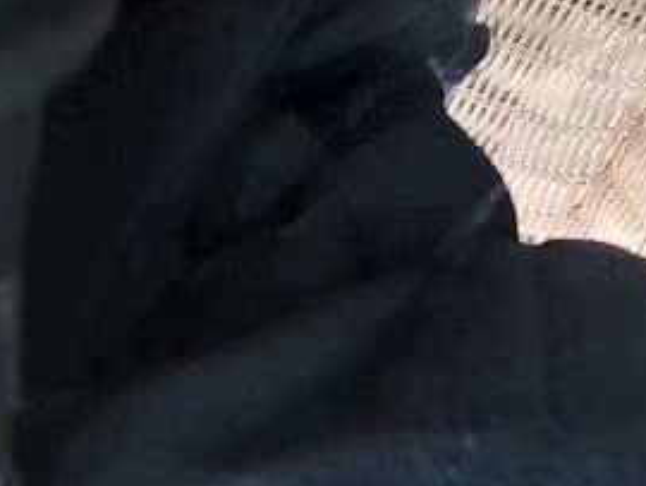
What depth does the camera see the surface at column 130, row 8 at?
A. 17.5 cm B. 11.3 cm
B
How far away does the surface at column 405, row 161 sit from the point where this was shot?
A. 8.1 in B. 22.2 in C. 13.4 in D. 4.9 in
D
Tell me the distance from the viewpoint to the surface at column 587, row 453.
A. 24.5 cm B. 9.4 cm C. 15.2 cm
B
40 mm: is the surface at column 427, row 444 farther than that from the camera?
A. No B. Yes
B
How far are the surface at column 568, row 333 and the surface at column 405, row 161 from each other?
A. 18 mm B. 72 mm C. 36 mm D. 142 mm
C
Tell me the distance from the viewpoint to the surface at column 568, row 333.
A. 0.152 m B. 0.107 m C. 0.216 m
B
